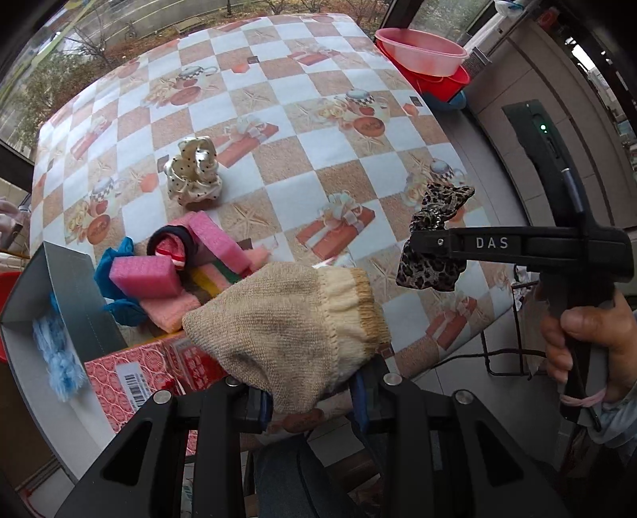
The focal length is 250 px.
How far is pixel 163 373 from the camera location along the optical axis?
0.11 m

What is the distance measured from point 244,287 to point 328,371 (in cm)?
4.2

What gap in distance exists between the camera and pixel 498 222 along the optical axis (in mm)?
996

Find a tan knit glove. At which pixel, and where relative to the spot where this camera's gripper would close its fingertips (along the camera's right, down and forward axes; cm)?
[291,331], offset (-0.7, -1.6, -5.4)

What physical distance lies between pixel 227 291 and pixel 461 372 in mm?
1178

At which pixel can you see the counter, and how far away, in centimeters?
[303,132], 29.8 centimeters

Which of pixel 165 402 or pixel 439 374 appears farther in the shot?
pixel 439 374

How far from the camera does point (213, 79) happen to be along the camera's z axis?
28.5 centimetres

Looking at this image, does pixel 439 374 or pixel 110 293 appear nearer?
pixel 110 293

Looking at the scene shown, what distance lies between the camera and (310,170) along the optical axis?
29.3 cm

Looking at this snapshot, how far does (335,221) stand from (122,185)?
0.31m

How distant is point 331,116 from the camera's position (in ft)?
1.01

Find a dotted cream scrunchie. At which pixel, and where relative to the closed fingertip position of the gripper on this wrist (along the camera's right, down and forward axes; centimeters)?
(193,171), offset (-13.9, -15.2, 11.6)

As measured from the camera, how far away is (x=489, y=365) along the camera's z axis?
0.92m

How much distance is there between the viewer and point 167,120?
10.61 inches

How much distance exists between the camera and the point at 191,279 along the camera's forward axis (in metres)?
0.24

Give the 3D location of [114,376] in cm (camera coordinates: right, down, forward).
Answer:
(-12.5, 6.6, 10.6)

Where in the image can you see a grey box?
(60, 319)

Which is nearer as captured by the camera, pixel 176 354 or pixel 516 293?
pixel 176 354

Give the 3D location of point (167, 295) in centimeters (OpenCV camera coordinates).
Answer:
(-14.8, 2.4, 21.7)

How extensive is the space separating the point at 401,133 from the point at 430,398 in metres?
0.38
